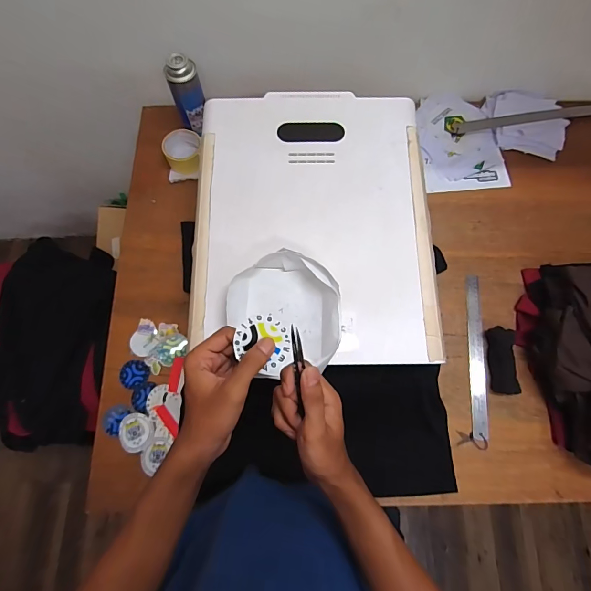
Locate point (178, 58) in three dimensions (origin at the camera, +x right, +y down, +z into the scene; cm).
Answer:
(-23.4, -47.4, 71.7)

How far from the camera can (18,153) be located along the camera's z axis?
151.8cm

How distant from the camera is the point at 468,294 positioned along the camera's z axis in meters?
0.748

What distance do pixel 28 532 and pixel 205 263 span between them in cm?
147.2

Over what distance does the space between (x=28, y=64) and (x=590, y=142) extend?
72.91 inches

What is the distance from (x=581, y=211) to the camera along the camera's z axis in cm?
79.7

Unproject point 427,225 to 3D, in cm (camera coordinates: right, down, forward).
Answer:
(22.7, -12.0, 61.7)

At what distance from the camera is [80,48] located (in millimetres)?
1452

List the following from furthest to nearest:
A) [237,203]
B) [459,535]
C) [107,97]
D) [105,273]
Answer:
[107,97] > [459,535] > [105,273] > [237,203]

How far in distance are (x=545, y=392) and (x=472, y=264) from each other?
280mm

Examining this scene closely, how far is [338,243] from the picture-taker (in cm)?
60.5

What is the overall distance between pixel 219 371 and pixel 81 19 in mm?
1710

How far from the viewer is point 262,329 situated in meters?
0.356

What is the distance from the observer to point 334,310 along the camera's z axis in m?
0.520

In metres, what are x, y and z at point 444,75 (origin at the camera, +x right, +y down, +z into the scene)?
(0.421, -0.622, 1.016)

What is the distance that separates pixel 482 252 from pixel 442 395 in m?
0.321

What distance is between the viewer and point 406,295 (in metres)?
0.574

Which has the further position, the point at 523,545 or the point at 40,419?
the point at 523,545

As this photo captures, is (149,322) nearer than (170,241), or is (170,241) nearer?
(149,322)

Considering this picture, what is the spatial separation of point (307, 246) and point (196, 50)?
0.501 m

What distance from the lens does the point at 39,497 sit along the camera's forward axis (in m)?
1.336

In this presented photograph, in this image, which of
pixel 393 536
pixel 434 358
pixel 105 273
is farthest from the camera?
pixel 105 273

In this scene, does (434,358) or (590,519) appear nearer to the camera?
(434,358)
